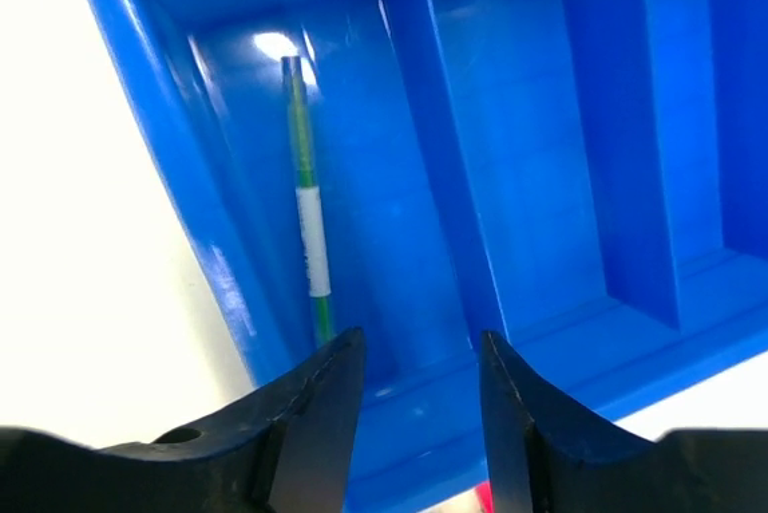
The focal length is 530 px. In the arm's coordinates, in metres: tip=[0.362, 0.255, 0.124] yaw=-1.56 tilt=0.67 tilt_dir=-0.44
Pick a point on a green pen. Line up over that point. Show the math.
Green pen: at (292, 75)
Going straight down, the gripper lands at: (355, 257)
Gap right in the image: about -0.023 m
Gap up in the image: about 0.078 m
Image right, in the arm's axes = (cos(yaw), sin(yaw)) = (cos(-1.56), sin(-1.56)) = (0.011, -1.000)
Image up, in the arm's axes = (-sin(yaw), cos(yaw)) = (1.000, 0.011)
Move = gap right * image right + gap up * image up = -0.023 * (0.011, -1.000) + 0.078 * (1.000, 0.011) = (0.078, 0.024) m
New position = tip + move = (0.362, 0.255) + (0.078, 0.024) = (0.440, 0.279) m
Distance to move = sqrt(0.078^2 + 0.024^2) = 0.082 m
Lined up before the move (within 0.02 m)? 0.082 >= 0.02, so no
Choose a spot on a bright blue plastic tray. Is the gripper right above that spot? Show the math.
Bright blue plastic tray: at (586, 157)
Going straight down, the gripper lands at: (355, 257)
Gap right in the image: about 0.117 m
Gap up in the image: about 0.044 m
Image right, in the arm's axes = (cos(yaw), sin(yaw)) = (cos(-1.56), sin(-1.56)) = (0.011, -1.000)
Image up, in the arm's axes = (-sin(yaw), cos(yaw)) = (1.000, 0.011)
Move = gap right * image right + gap up * image up = 0.117 * (0.011, -1.000) + 0.044 * (1.000, 0.011) = (0.045, -0.117) m
New position = tip + move = (0.362, 0.255) + (0.045, -0.117) = (0.407, 0.138) m
Distance to move = sqrt(0.045^2 + (-0.117)^2) = 0.125 m
Lined up (within 0.02 m)? 0.125 >= 0.02, so no
